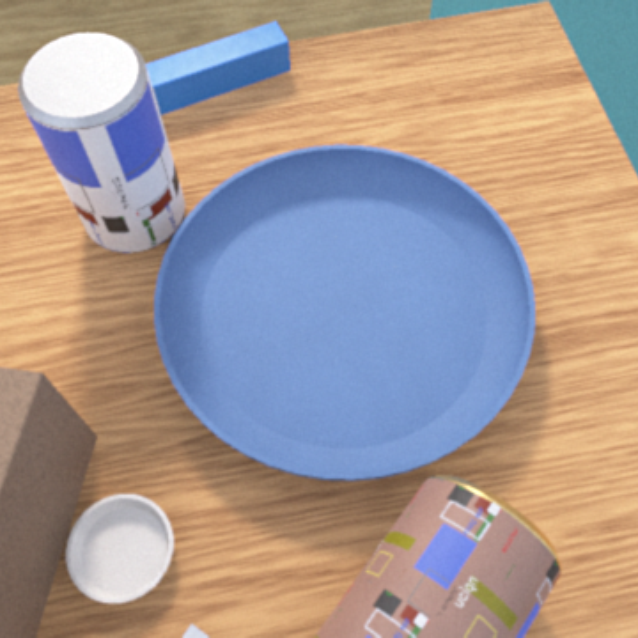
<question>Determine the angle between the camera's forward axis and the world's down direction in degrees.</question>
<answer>27</answer>
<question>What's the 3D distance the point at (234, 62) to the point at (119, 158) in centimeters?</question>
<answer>16</answer>
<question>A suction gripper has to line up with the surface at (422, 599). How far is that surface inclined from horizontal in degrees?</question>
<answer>13</answer>
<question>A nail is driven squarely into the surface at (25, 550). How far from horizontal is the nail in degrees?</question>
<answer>0</answer>
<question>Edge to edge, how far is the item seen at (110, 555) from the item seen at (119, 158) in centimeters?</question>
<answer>16</answer>
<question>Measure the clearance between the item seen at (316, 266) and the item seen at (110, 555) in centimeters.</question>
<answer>5</answer>
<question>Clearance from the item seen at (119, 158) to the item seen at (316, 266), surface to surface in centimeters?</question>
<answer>1</answer>
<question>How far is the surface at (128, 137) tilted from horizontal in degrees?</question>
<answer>90</answer>
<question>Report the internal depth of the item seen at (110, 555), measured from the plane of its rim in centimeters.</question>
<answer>1</answer>
